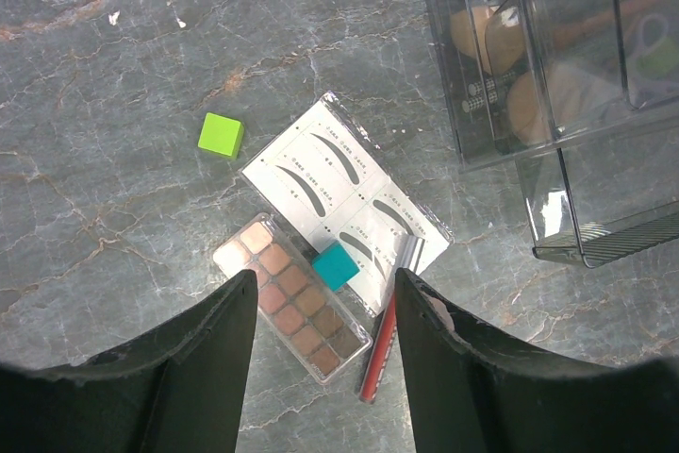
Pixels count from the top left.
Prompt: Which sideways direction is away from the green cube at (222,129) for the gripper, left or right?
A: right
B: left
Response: A

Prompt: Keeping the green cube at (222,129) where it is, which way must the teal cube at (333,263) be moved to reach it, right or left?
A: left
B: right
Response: A

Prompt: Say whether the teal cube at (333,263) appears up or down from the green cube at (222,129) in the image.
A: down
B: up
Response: A

